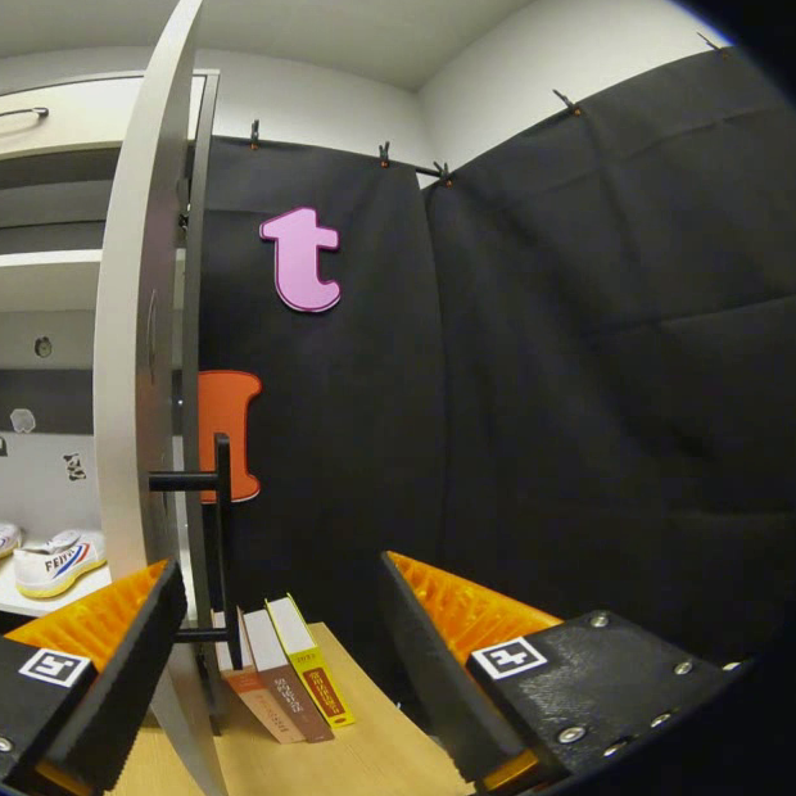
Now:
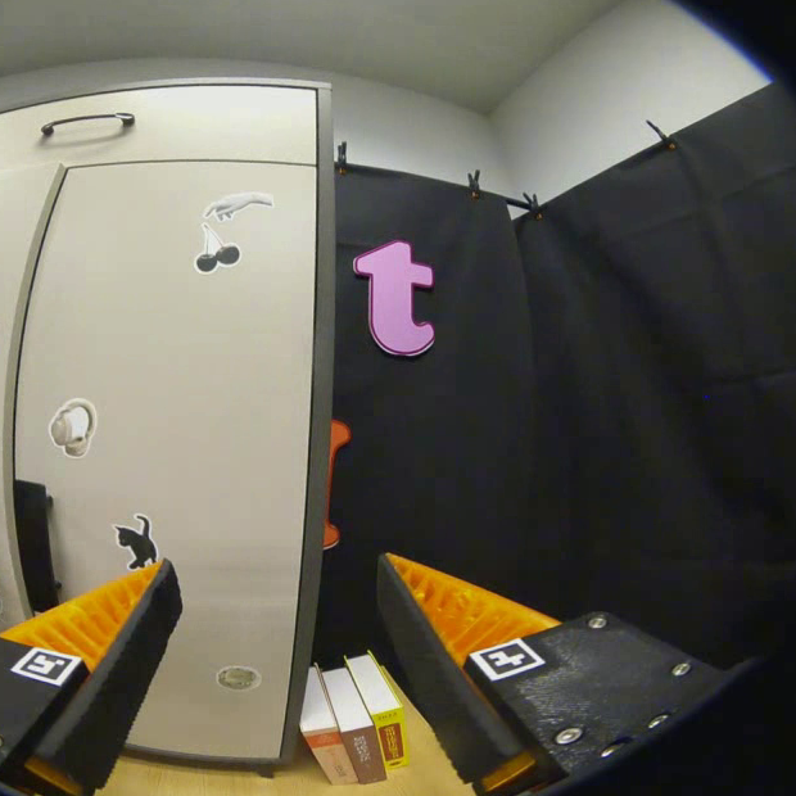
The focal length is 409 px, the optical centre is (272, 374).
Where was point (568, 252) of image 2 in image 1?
[475, 213]
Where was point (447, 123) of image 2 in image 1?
[369, 101]
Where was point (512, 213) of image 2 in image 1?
[422, 181]
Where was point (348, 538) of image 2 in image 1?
[267, 488]
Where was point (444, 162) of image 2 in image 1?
[362, 136]
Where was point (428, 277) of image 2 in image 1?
[333, 240]
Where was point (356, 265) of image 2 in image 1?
[261, 230]
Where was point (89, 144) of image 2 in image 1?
[10, 135]
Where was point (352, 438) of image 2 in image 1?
[263, 389]
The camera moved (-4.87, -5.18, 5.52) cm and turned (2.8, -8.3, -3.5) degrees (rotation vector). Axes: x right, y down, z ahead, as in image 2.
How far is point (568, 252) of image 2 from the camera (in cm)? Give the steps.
Same point in image 1: (475, 213)
Lens distortion: too large to triangulate
Depth ≈ 74.3 cm
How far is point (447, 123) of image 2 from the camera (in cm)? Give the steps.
Same point in image 1: (369, 101)
Lens distortion: too large to triangulate
Depth ≈ 157.8 cm
